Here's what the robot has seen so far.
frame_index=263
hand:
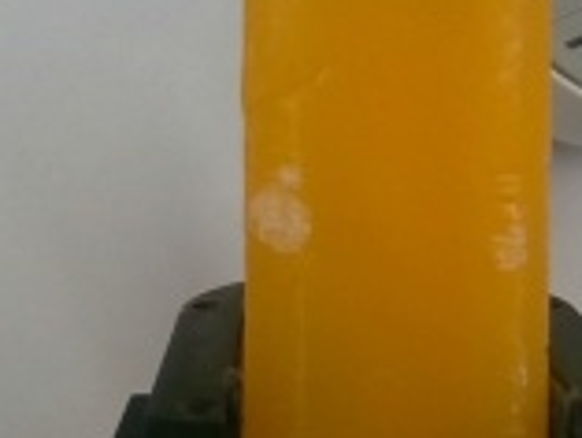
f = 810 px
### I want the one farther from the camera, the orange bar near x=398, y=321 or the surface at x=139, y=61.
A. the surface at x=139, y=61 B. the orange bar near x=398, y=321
A. the surface at x=139, y=61

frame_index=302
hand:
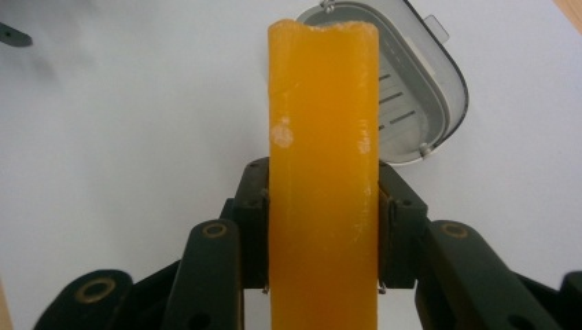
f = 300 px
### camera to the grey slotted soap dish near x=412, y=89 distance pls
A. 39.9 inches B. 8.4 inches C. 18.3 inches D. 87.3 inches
B. 8.4 inches

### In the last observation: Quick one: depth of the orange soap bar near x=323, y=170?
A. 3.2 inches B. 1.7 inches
A. 3.2 inches

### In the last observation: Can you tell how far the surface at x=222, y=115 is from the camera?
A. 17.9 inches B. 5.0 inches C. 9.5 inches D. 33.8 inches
C. 9.5 inches

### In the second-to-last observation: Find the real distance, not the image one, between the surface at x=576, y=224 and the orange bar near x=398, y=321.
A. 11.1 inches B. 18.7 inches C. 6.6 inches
C. 6.6 inches

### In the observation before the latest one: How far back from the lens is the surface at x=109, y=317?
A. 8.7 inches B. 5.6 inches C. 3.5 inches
A. 8.7 inches

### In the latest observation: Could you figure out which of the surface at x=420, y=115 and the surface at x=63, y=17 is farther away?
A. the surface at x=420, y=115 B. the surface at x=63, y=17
B. the surface at x=63, y=17

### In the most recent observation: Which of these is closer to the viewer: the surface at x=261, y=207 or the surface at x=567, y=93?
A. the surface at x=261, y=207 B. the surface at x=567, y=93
A. the surface at x=261, y=207

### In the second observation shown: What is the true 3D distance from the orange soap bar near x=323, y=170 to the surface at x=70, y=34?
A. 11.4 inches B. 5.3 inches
A. 11.4 inches

